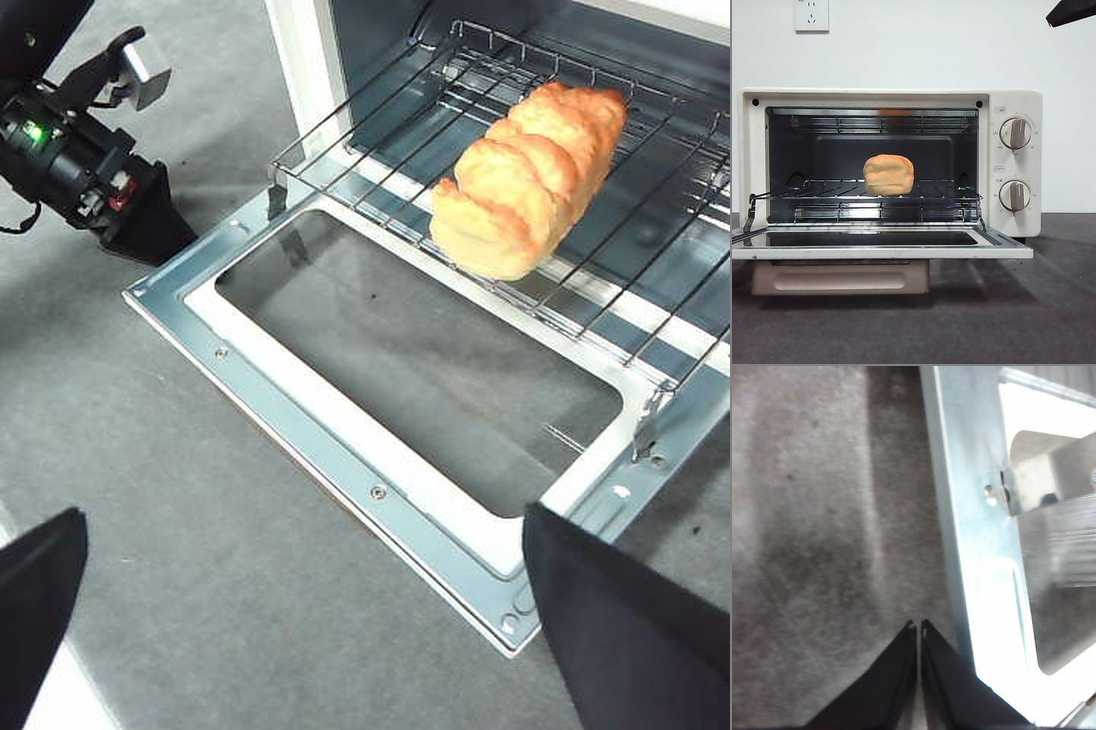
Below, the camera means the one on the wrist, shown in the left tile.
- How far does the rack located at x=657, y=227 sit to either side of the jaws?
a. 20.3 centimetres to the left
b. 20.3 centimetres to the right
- b
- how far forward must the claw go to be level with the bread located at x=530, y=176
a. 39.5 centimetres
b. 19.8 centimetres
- b
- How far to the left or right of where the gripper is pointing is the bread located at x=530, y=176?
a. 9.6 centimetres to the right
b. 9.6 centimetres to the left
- a
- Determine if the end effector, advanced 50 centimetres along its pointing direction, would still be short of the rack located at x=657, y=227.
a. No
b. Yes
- a
